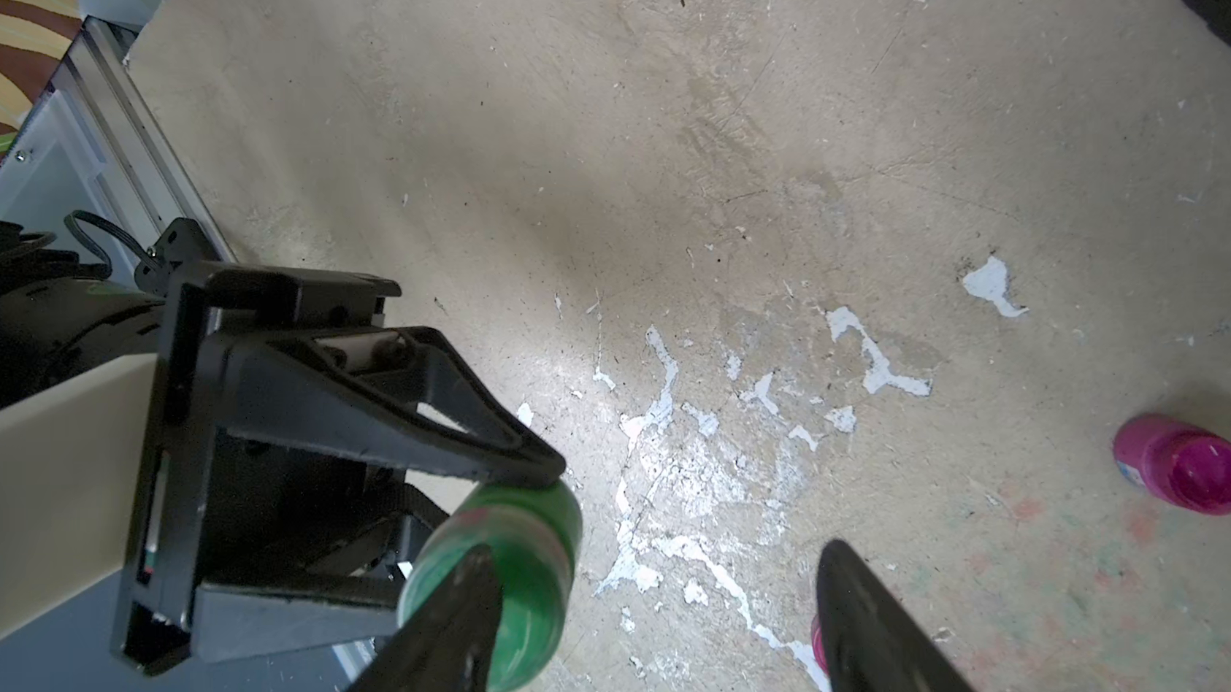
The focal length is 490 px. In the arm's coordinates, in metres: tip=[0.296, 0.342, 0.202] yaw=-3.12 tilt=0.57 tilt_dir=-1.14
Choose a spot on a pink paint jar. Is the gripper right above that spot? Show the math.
Pink paint jar: at (1190, 466)
Where the gripper would land: (739, 405)
Error right in the image ≈ 0.194 m
Error up in the image ≈ -0.011 m
Image right, in the arm's axes = (cos(yaw), sin(yaw)) = (cos(-3.12), sin(-3.12)) = (-1.000, -0.022)
Image up, in the arm's axes = (-sin(yaw), cos(yaw)) = (0.022, -1.000)
Move = error right × image right + error up × image up = 0.194 × (-1.000, -0.022) + (-0.011) × (0.022, -1.000) = (-0.194, 0.007) m
Goal = tip + move = (0.296, 0.342) + (-0.194, 0.007) = (0.102, 0.349) m
Length of the move = √((-0.194)² + 0.007²) = 0.194 m
Lined up (within 0.02 m)? 0.194 ≥ 0.02, so no
